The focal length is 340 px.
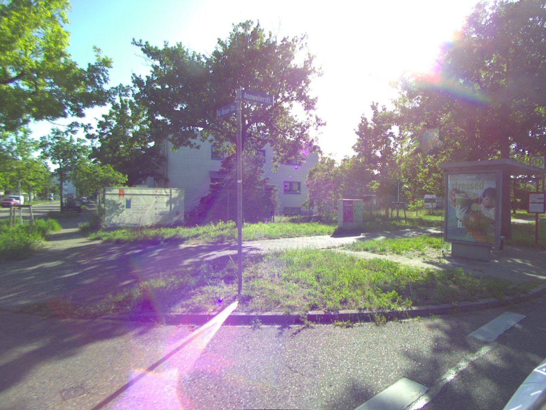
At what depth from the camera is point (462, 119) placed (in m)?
11.9

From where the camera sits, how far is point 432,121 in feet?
42.9

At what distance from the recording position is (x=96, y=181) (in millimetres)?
13763

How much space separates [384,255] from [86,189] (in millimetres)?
12310

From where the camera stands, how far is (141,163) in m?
26.5

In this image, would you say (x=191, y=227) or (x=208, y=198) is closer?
(x=191, y=227)

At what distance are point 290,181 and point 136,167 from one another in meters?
14.4

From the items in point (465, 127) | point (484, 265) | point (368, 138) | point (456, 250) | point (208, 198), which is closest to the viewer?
point (484, 265)

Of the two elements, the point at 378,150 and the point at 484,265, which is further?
the point at 378,150

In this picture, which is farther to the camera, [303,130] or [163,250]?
[303,130]

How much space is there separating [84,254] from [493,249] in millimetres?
11432

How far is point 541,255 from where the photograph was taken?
9636mm

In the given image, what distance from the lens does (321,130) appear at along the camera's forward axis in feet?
49.1

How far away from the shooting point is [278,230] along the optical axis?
498 inches

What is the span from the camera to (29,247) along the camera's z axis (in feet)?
27.8

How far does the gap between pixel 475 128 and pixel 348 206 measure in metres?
5.75

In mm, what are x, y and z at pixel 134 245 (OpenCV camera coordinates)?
(-3806, 1054, 9314)

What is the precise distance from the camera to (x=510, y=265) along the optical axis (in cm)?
780

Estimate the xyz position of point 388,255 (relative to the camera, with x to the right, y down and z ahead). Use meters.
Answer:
(2.96, 1.24, 8.72)

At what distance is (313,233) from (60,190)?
971 inches

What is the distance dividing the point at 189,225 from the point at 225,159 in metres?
7.26

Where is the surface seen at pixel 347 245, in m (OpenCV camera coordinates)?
(2.24, 1.16, 10.21)

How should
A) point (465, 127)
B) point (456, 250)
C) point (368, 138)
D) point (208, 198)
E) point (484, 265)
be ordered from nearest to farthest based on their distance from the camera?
point (484, 265) → point (456, 250) → point (465, 127) → point (208, 198) → point (368, 138)
